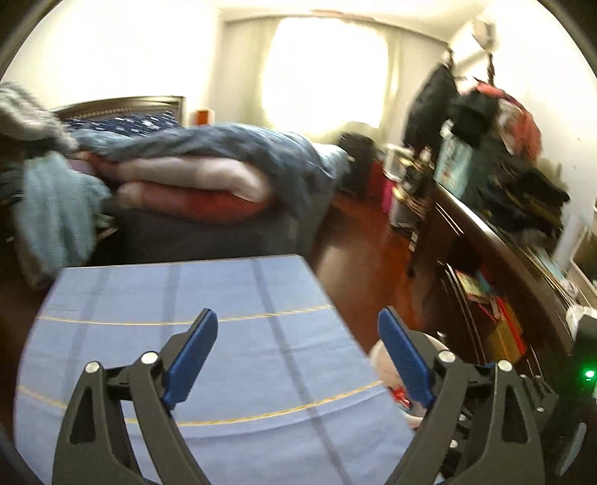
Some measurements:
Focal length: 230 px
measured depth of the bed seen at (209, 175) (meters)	0.50
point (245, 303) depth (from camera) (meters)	0.36
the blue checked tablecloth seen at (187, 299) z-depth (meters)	0.34
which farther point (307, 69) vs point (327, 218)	point (307, 69)
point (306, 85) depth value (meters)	2.47
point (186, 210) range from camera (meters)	0.55
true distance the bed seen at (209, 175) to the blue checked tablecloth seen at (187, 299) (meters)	0.31
